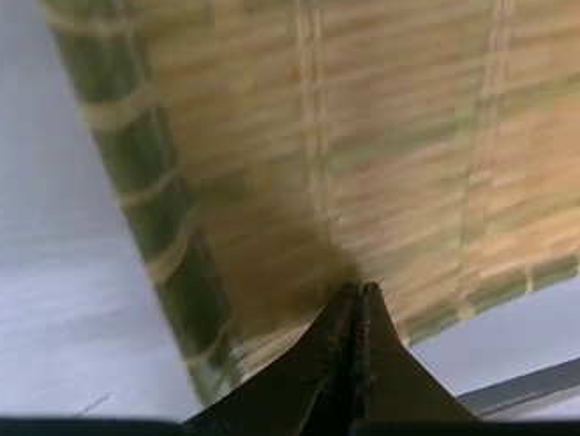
### From the camera, how far is the spot at (531,6)?
4.7 inches

### Work out how far the spot at (191,103) is from the camera's viewpoint.
4.5 inches

### How far is the spot at (559,228) beyond the spot at (185,34) as seen from the camera?
2.5 inches

### Looking at this photo, what's the depth of the spot at (372,136)?
5.1 inches

### If I'm looking through this camera, how far away is the spot at (122,205)?
4.8 inches

### i need the depth for the spot at (254,200)
5.1 inches

### How long would a straight line from the spot at (191,103) to the spot at (254,200) be?
0.9 inches

